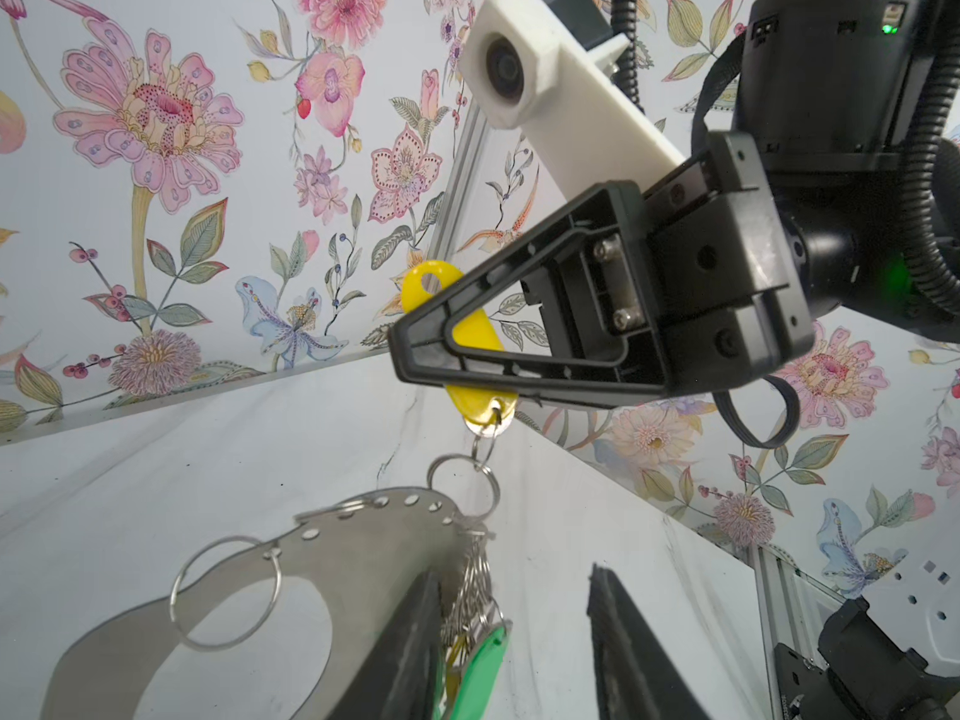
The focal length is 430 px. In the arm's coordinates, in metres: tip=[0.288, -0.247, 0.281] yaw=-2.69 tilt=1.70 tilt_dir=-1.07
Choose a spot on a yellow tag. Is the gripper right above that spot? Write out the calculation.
Yellow tag: pixel (427, 282)
Where the gripper would land: below the image
Error right in the image ≈ -0.045 m
Error up in the image ≈ 0.059 m
Image right, in the arm's axes = (cos(yaw), sin(yaw)) = (cos(-2.69), sin(-2.69)) = (-0.900, -0.436)
Image up, in the arm's axes = (-sin(yaw), cos(yaw)) = (0.436, -0.900)
Move = error right × image right + error up × image up = -0.045 × (-0.900, -0.436) + 0.059 × (0.436, -0.900) = (0.066, -0.033) m
Goal = tip + move = (0.288, -0.247) + (0.066, -0.033) = (0.354, -0.280) m
Distance to move = √(0.066² + (-0.033)²) = 0.074 m
Lined up (within 0.02 m)? 0.074 ≥ 0.02, so no
